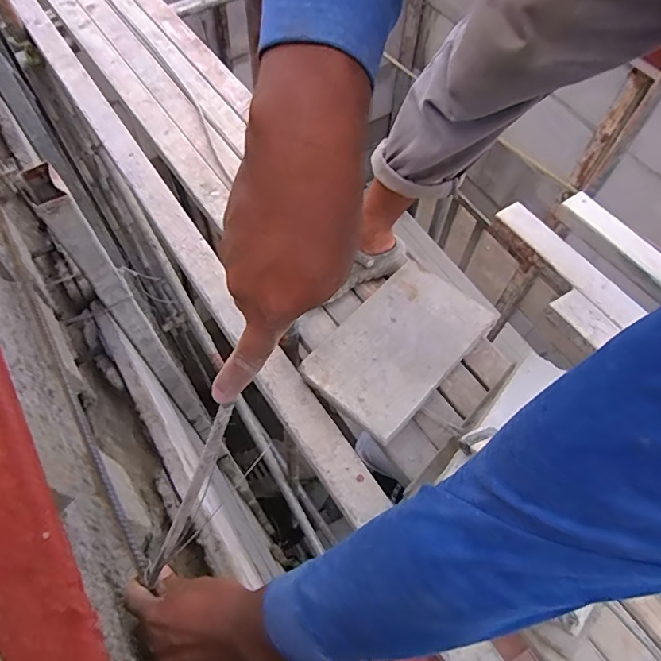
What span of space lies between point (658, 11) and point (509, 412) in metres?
0.533

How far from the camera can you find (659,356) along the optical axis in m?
0.181

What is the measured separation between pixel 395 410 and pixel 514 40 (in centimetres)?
56.3

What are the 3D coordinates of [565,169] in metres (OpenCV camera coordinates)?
(1.105, -0.753, 2.311)

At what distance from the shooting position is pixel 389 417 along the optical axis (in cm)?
83.9

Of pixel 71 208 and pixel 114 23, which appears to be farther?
pixel 114 23

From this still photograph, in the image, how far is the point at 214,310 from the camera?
1.013 m

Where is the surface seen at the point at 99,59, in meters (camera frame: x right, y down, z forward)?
(-0.687, -0.800, 1.437)

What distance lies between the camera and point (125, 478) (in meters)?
0.654

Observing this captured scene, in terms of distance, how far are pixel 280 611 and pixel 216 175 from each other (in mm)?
1082

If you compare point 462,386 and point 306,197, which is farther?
point 462,386

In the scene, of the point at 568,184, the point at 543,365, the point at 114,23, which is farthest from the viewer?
the point at 568,184

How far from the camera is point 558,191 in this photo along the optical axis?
2.546 metres

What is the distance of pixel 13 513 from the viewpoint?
6.83 inches

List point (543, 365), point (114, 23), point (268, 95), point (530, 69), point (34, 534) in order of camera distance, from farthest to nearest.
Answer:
point (114, 23) → point (543, 365) → point (530, 69) → point (268, 95) → point (34, 534)

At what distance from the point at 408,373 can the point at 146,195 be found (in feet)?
2.551

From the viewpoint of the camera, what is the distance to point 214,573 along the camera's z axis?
2.048ft

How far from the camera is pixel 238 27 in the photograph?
2267mm

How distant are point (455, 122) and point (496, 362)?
17.97 inches

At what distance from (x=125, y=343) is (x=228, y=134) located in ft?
2.407

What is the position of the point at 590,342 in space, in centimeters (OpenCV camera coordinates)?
(54.2, 2.8, 100.9)

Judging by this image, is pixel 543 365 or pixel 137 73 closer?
pixel 543 365

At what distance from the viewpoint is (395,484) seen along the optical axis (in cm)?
214.1
